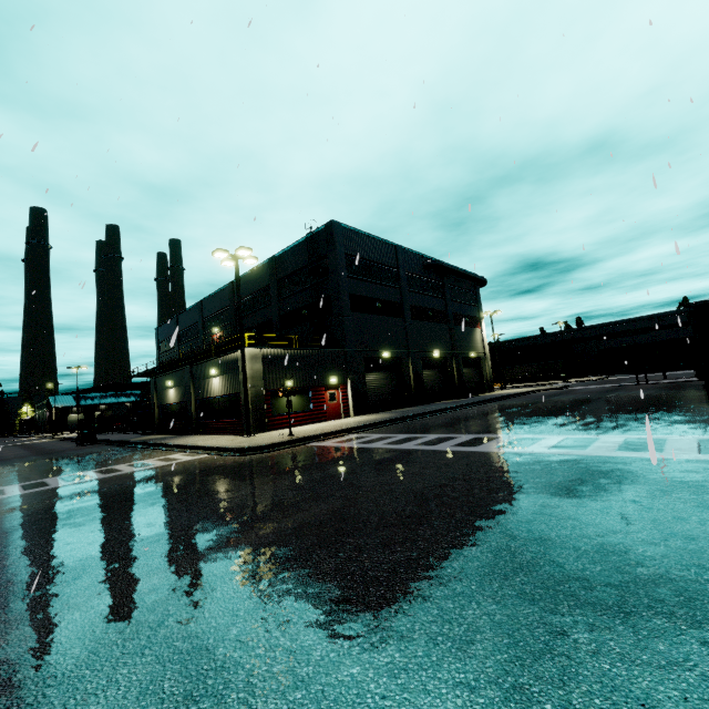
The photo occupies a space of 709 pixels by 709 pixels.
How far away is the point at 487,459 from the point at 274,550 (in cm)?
591

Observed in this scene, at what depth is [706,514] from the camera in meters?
4.40

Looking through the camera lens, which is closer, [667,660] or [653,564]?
[667,660]

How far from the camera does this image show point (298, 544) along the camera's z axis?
4.82m

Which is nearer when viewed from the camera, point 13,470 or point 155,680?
point 155,680

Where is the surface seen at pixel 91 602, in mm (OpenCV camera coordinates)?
(-2877, 2708, 3877)

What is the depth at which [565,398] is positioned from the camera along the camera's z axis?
25.3 m

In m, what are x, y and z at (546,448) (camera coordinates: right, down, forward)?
(5.03, 2.45, 9.28)

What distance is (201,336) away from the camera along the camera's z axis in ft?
142

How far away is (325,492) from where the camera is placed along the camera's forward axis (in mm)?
7293

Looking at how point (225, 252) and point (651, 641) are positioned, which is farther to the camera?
point (225, 252)

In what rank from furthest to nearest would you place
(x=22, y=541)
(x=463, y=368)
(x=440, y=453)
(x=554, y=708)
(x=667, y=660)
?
(x=463, y=368), (x=440, y=453), (x=22, y=541), (x=667, y=660), (x=554, y=708)

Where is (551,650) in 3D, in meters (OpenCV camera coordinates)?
(1.39, 2.10, 2.51)

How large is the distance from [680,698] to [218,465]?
12.1 meters

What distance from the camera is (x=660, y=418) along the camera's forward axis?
12117 mm

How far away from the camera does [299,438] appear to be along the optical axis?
1546cm

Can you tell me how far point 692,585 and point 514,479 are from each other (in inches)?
148

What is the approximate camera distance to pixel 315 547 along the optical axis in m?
4.66

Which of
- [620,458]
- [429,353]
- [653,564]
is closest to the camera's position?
[653,564]

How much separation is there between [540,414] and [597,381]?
1566 inches

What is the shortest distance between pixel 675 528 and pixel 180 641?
5.35 m

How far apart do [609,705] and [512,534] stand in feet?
7.94

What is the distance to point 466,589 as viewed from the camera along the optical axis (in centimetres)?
336
